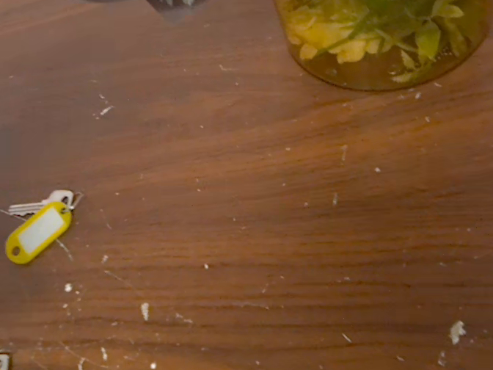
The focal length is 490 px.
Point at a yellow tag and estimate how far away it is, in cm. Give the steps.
Pixel: (35, 235)
Endpoints: (9, 257), (67, 207)
Apparent span = √((67 - 9)² + (257 - 207)²) = 77 px
Physical span ≈ 5.2 cm
Depth = focal length · physical span / apparent span = 490 · 5.2 / 77 = 33.1 cm
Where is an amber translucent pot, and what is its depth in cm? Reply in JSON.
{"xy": [378, 33], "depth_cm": 28.9}
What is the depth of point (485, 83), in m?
0.305
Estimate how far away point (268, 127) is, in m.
0.340
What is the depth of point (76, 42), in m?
0.470
